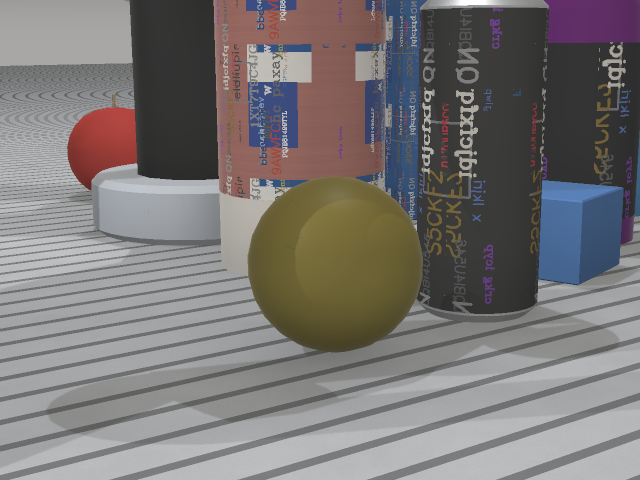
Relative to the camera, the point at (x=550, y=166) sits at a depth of 546 mm.
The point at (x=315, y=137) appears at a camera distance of 462 mm.
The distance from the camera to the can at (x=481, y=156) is 385 mm.
